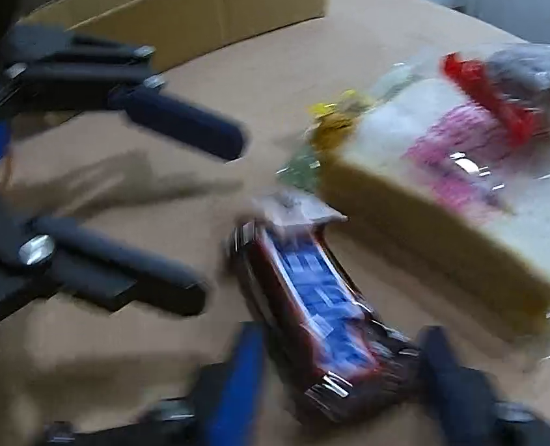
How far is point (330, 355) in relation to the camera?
0.100m

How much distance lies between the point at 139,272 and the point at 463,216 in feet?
0.317

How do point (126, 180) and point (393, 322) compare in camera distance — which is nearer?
point (393, 322)

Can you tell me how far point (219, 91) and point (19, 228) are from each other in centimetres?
17.6

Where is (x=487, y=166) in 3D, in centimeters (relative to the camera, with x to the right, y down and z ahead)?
(7.0, -2.0, 12.0)

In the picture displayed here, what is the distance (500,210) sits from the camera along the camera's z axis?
11.3 cm

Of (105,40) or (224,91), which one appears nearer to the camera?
(105,40)

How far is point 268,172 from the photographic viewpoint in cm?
18.4

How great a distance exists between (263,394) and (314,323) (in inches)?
1.23

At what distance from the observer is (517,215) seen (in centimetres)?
11.0

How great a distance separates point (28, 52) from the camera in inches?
5.37

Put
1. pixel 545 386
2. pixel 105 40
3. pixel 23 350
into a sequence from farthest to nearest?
1. pixel 105 40
2. pixel 23 350
3. pixel 545 386

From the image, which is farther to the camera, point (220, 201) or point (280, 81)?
point (280, 81)

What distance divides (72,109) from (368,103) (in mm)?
120

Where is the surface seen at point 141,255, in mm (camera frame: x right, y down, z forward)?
(-36, 9, 104)

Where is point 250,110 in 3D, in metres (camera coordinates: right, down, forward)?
(-0.015, -0.064, 0.223)

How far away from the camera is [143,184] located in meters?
0.191

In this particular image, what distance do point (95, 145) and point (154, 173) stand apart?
0.061 metres

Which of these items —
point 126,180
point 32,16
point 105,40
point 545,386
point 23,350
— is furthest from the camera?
point 32,16

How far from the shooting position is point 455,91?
13.9 cm

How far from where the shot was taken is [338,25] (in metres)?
0.299

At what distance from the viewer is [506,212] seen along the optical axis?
112 millimetres

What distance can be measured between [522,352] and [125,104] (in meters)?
0.177
